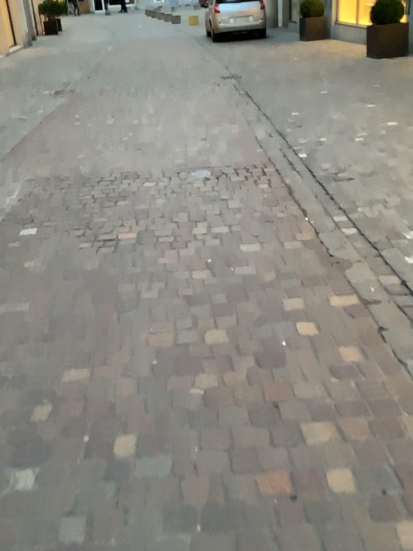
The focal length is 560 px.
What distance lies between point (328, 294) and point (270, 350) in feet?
1.80

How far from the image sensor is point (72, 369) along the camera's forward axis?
7.36ft

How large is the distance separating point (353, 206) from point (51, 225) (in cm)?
200

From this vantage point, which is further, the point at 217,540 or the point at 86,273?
the point at 86,273

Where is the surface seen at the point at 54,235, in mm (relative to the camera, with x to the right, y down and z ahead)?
(-950, -249, 3551)

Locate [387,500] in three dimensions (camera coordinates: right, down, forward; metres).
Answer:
(0.51, 0.63, 1.58)

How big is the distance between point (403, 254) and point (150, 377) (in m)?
1.61

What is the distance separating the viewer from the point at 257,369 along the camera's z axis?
217 cm

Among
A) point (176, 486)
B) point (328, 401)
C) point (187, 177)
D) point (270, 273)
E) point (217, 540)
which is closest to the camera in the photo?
point (217, 540)

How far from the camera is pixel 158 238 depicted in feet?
11.1

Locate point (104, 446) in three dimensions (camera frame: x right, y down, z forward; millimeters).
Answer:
(-325, 548, 1844)

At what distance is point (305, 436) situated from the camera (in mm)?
1826

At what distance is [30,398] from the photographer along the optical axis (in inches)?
82.7

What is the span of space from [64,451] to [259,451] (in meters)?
0.62

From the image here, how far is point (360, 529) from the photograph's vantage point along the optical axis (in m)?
1.51

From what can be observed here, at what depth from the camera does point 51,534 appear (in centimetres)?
156

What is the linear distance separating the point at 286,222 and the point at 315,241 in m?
0.34

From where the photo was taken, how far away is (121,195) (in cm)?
419

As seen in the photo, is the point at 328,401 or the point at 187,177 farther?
the point at 187,177

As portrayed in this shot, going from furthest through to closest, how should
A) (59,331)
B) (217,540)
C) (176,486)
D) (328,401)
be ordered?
(59,331) → (328,401) → (176,486) → (217,540)

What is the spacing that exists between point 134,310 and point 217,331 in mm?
437

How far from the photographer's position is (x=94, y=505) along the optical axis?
1.64 meters

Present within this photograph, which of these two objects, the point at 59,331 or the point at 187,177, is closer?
the point at 59,331
